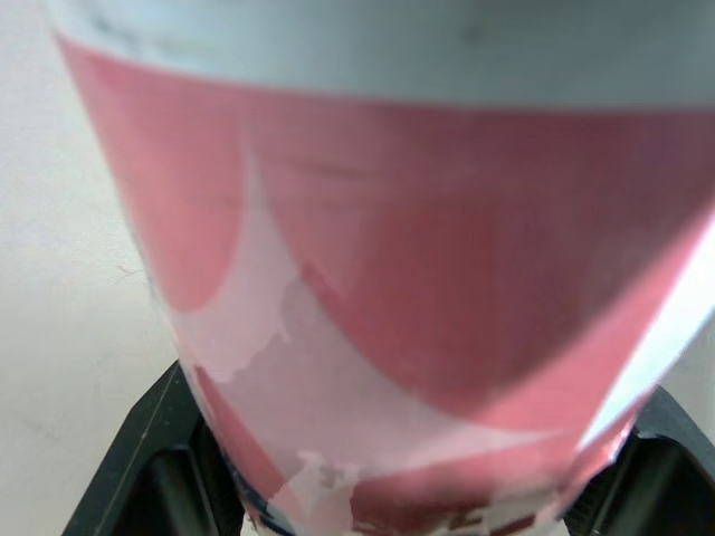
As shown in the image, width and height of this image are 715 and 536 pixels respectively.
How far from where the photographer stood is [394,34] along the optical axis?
63 mm

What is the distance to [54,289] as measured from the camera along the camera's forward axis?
0.367 ft

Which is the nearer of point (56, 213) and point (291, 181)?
point (291, 181)

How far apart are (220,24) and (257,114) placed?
2.0 centimetres

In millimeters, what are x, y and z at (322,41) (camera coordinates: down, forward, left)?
(-33, 64, 5)

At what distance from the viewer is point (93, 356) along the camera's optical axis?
110mm

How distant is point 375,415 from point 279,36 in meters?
0.06

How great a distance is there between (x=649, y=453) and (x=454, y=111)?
0.184 ft

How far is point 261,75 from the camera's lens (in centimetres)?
6.6

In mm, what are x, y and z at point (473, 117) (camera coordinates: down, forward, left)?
(-21, 62, -16)

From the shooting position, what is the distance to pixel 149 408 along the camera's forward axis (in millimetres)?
67

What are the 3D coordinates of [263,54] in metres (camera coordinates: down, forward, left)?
(-0.033, 0.066, 0.015)

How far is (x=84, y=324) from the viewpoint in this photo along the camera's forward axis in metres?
0.11

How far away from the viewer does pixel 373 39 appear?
0.06 metres

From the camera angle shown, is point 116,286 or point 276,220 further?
point 116,286

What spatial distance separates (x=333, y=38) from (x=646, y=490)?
0.261 ft

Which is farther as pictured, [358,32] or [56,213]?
[56,213]

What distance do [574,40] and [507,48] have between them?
1.5 cm

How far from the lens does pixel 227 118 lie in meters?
0.07

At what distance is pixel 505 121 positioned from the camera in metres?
0.06
